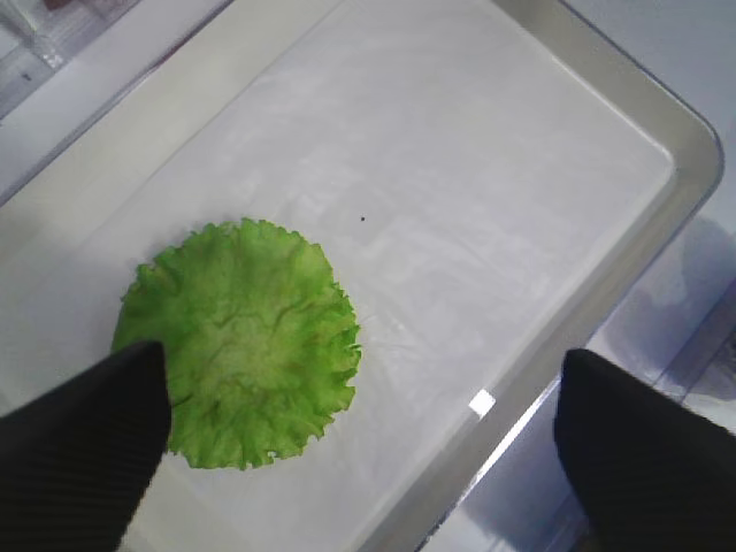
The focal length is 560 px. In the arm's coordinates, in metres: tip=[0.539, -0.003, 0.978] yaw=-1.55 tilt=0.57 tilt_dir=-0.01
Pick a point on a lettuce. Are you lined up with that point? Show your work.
Lettuce: at (248, 311)
Where the gripper would land: (361, 371)
Offset right in the image: about -0.054 m
Offset up in the image: about 0.028 m
Image right, in the arm's axes = (cos(yaw), sin(yaw)) = (cos(-1.55), sin(-1.55)) = (0.021, -1.000)
Image up, in the arm's axes = (-sin(yaw), cos(yaw)) = (1.000, 0.021)
Move = offset right * image right + offset up * image up = -0.054 * (0.021, -1.000) + 0.028 * (1.000, 0.021) = (0.027, 0.055) m
New position = tip + move = (0.539, -0.003) + (0.027, 0.055) = (0.566, 0.052) m
Distance to move = sqrt(0.027^2 + 0.055^2) = 0.061 m
Lined up (within 0.02 m)? 0.061 >= 0.02, so no
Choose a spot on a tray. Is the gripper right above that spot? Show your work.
Tray: at (518, 169)
Where the gripper would land: (361, 371)
Offset right in the image: about 0.086 m
Offset up in the image: about 0.110 m
Image right, in the arm's axes = (cos(yaw), sin(yaw)) = (cos(-1.55), sin(-1.55)) = (0.021, -1.000)
Image up, in the arm's axes = (-sin(yaw), cos(yaw)) = (1.000, 0.021)
Move = offset right * image right + offset up * image up = 0.086 * (0.021, -1.000) + 0.110 * (1.000, 0.021) = (0.112, -0.084) m
New position = tip + move = (0.539, -0.003) + (0.112, -0.084) = (0.651, -0.087) m
Distance to move = sqrt(0.112^2 + (-0.084)^2) = 0.140 m
Lined up (within 0.02 m)? 0.140 >= 0.02, so no
